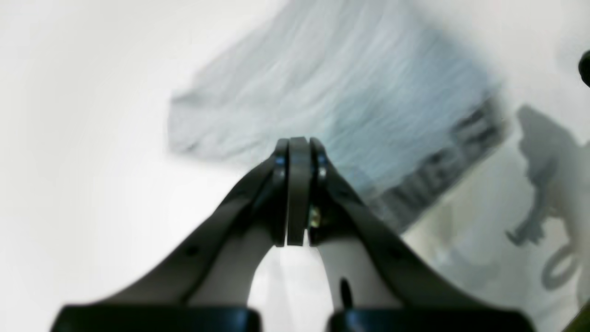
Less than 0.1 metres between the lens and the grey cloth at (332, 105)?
Nope

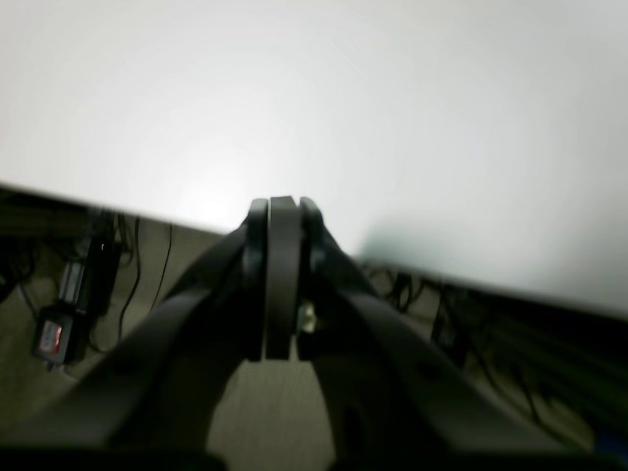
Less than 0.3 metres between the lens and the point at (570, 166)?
Yep

